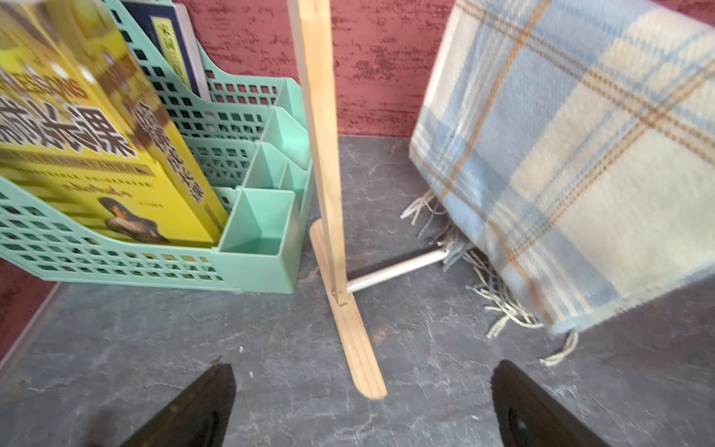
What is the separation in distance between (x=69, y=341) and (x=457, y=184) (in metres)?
0.468

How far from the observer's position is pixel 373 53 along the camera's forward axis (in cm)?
43.5

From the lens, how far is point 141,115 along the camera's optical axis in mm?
199

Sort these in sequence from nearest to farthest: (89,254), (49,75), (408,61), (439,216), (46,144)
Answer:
(49,75) < (46,144) < (89,254) < (439,216) < (408,61)

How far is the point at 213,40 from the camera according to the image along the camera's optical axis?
431mm

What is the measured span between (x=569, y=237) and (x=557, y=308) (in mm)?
60

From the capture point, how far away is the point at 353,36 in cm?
41.7

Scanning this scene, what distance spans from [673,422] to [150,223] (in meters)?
0.577

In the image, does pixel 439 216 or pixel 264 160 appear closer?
pixel 264 160

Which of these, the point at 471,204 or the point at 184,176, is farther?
the point at 471,204

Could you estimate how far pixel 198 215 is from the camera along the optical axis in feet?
0.900

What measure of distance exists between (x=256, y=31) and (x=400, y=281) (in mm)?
415

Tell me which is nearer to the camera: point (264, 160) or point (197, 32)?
point (264, 160)

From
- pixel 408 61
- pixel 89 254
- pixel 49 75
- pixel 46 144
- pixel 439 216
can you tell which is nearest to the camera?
pixel 49 75

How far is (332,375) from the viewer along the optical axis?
0.958 feet

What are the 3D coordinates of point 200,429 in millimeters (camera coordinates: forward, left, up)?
(80, 46, -57)

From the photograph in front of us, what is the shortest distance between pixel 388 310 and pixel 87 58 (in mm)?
325

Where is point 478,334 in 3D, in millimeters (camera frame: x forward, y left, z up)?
(318, -145, -124)

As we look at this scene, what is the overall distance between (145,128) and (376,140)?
37.4 centimetres

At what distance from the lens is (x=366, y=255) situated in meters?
0.375

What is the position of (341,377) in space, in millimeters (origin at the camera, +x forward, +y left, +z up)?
(291, 17, -156)

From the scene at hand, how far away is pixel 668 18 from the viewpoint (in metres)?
0.149

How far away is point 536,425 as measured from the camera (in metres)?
0.071
